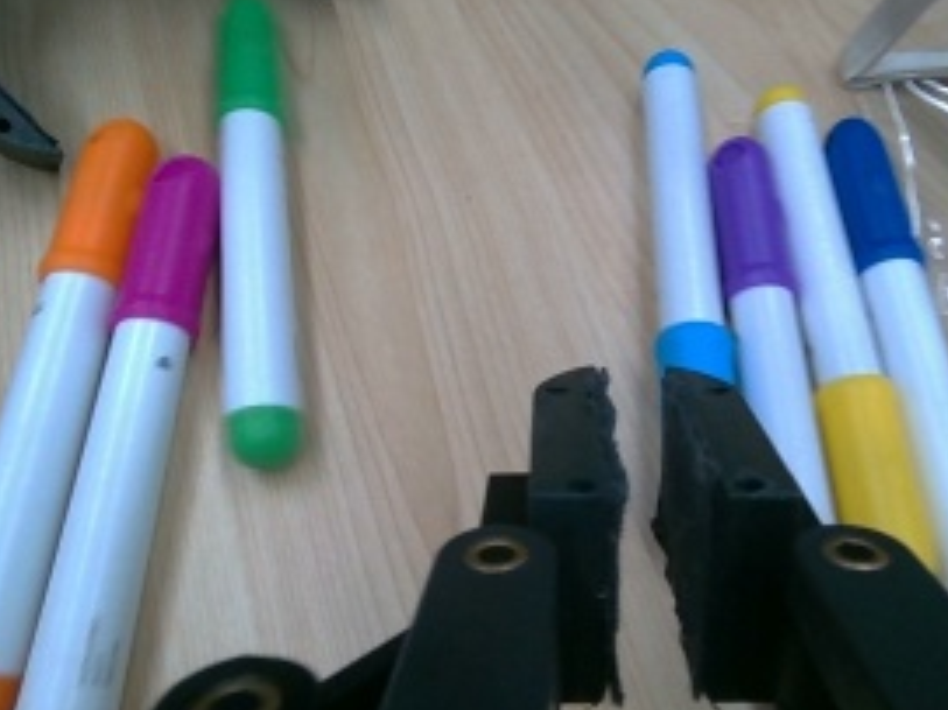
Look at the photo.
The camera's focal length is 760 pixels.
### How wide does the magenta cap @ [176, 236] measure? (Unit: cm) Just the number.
1.7

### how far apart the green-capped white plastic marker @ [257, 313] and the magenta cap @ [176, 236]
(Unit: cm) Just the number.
2.7

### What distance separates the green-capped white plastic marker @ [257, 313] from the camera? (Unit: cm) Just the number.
15.9

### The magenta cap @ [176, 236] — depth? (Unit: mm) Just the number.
164

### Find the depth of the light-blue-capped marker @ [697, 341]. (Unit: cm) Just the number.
16.2

